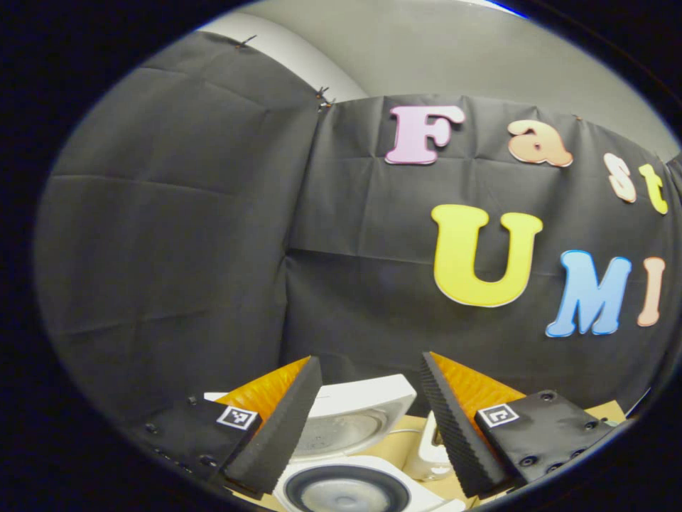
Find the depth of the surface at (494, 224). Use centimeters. 58.6 centimeters
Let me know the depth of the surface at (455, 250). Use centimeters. 62.9 centimeters
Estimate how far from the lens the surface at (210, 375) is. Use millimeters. 586 millimeters
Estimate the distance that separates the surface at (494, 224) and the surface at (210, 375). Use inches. 43.5 inches
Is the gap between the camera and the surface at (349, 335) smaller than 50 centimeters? no
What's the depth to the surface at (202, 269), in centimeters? 59.8 centimeters
